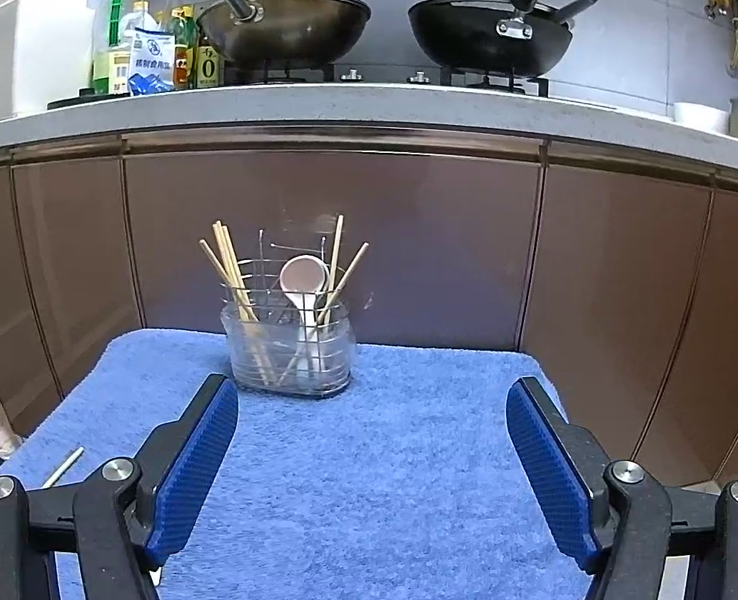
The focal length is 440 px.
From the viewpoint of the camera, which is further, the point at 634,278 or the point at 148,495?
the point at 634,278

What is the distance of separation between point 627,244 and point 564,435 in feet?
1.810

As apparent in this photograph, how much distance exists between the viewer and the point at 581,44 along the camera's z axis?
882mm

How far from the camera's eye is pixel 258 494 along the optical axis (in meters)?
0.355

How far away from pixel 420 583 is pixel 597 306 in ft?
1.497

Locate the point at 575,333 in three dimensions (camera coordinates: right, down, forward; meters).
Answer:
(0.298, 0.052, 0.588)

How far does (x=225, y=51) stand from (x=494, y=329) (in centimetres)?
67.1

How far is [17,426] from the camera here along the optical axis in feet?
2.574

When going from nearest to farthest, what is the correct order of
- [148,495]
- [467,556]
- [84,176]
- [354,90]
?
[148,495] < [467,556] < [354,90] < [84,176]

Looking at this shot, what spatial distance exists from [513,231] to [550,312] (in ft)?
0.435

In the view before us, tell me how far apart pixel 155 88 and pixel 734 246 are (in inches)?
42.47

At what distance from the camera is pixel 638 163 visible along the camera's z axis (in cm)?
48.1

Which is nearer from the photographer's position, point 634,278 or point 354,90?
point 354,90

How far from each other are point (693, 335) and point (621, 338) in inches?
5.96

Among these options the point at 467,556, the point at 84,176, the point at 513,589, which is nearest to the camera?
the point at 513,589

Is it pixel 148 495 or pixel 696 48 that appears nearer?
pixel 148 495

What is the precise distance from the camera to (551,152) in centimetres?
48.7

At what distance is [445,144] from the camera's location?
0.492 meters

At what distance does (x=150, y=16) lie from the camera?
73.3 cm

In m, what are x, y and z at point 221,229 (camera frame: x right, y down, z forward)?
(-0.166, -0.077, 0.472)

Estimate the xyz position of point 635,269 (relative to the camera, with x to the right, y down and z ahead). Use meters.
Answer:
(0.378, -0.037, 0.542)

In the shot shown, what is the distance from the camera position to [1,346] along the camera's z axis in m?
0.686

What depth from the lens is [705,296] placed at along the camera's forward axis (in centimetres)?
55.1
